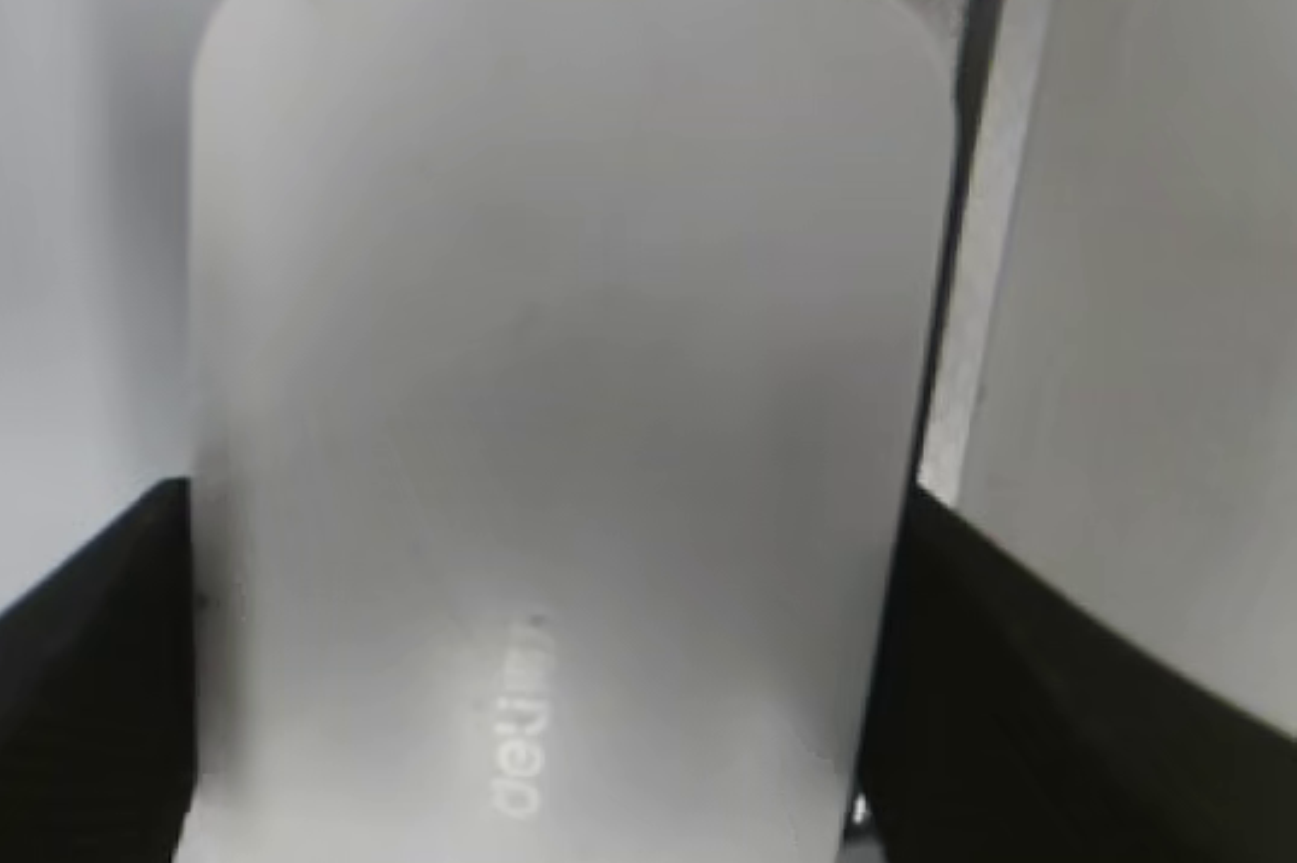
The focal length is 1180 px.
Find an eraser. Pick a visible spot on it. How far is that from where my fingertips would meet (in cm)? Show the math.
Where the fingertips would meet: at (519, 553), depth ≈ 12.1 cm
Eraser: at (565, 232), depth ≈ 9.5 cm
Ahead = object depth - fingertip depth = 9.5 - 12.1 = -2.6 cm
Right of the fingertips ≈ 0.4 cm
Down from the fingertips ≈ -3.1 cm
Straight-line distance = √(ahead² + right² + down²) = √((-2.6)² + 0.4² + (-3.1)²) = 4.1 cm
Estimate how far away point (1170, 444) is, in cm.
14.3
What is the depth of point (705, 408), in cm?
9.8
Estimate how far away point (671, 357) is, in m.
0.097
